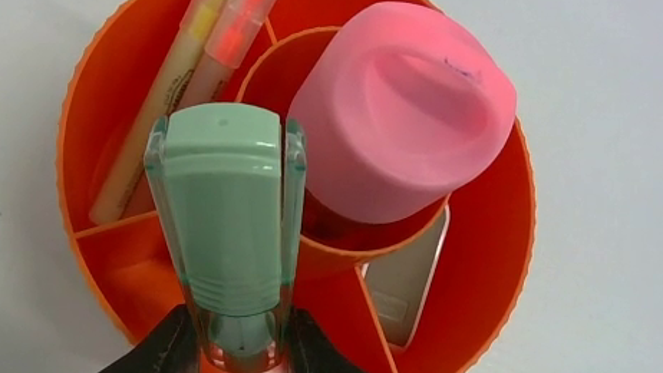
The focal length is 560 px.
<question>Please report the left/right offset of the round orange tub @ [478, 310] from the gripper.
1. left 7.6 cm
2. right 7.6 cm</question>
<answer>2. right 7.6 cm</answer>
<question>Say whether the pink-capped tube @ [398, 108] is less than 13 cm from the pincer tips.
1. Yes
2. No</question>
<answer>1. Yes</answer>
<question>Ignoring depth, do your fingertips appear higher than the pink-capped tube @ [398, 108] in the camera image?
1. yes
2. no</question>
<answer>2. no</answer>
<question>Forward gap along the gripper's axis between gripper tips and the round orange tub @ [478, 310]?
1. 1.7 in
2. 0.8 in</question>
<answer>2. 0.8 in</answer>
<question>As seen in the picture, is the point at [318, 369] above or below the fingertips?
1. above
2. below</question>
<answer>2. below</answer>
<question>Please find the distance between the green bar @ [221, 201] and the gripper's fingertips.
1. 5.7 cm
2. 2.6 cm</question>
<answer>1. 5.7 cm</answer>
